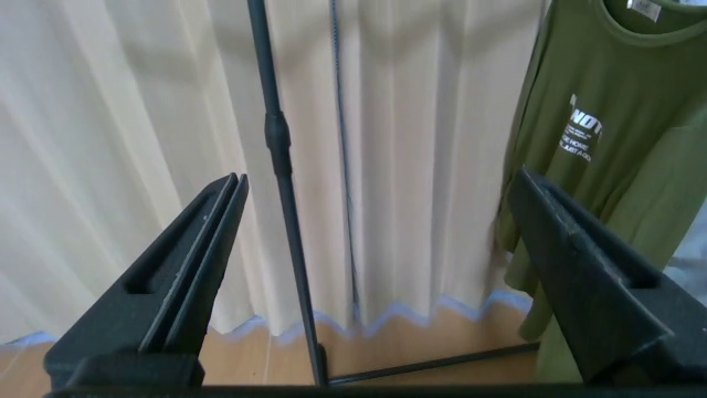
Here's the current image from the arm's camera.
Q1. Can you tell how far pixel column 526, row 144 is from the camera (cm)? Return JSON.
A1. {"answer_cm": 78.0}

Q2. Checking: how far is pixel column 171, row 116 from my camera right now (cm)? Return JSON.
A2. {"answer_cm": 75.7}

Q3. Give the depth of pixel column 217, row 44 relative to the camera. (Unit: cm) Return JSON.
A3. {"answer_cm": 65.3}

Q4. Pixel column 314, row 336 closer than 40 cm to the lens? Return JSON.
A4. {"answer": false}

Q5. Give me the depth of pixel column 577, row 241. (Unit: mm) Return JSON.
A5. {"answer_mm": 120}

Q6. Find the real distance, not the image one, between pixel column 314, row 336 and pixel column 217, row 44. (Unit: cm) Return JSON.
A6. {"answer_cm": 60.9}

